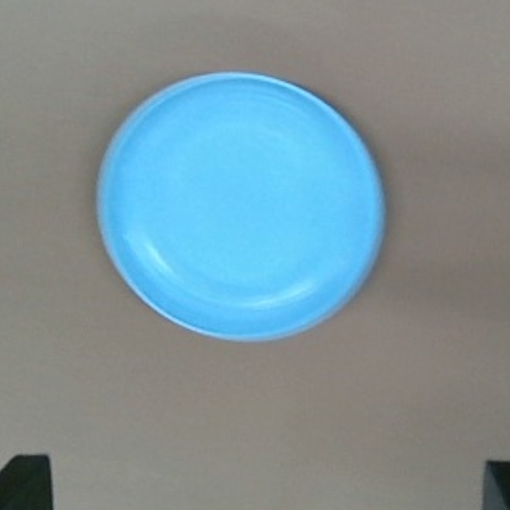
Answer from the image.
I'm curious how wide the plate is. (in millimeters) about 202 mm
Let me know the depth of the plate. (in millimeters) about 534 mm
